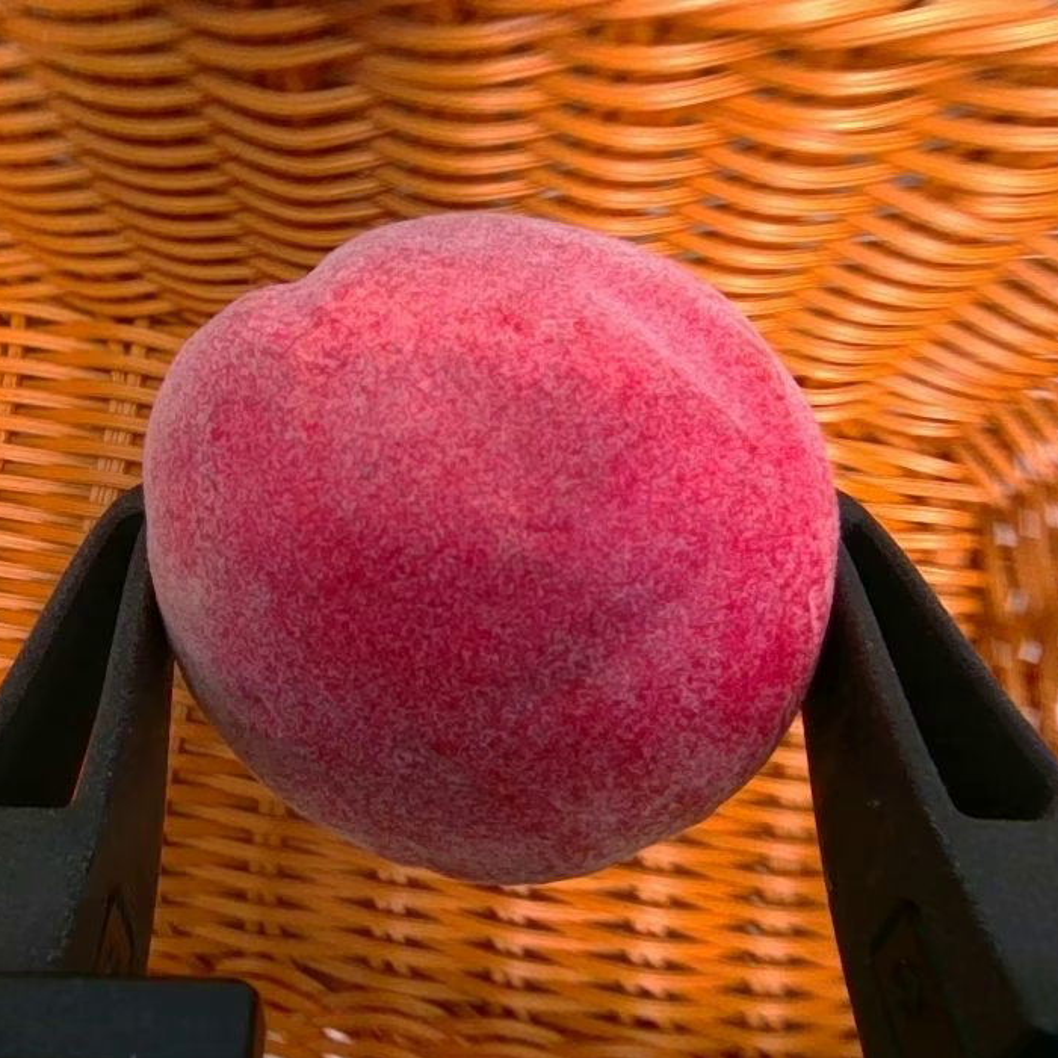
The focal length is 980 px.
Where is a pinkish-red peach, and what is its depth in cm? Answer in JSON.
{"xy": [490, 493], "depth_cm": 8.2}
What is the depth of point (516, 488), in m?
0.08
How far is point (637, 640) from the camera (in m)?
0.08
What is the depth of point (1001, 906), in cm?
7.0
